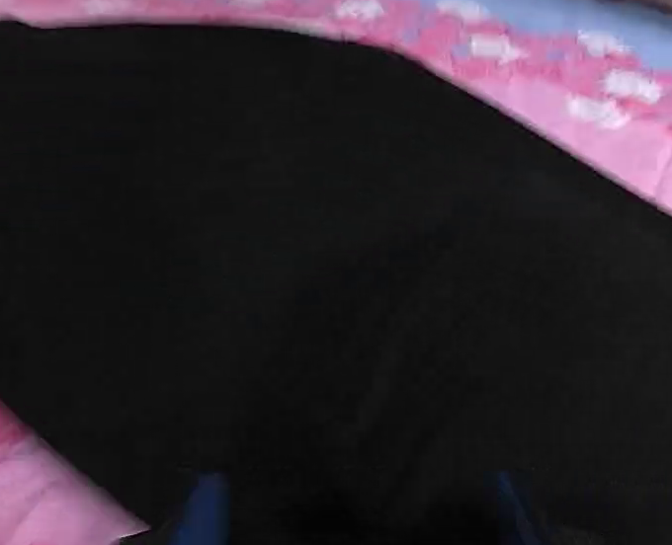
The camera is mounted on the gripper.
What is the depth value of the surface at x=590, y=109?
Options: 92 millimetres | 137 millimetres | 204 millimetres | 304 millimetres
304 millimetres
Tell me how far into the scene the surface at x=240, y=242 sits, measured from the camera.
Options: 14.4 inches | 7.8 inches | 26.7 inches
7.8 inches
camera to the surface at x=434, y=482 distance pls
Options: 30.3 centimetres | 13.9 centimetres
13.9 centimetres
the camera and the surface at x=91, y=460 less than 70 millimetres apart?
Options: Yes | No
No
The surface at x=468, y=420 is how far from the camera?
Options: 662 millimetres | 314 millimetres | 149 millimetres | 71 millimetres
149 millimetres
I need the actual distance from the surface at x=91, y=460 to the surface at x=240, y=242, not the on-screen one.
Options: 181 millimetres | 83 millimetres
83 millimetres
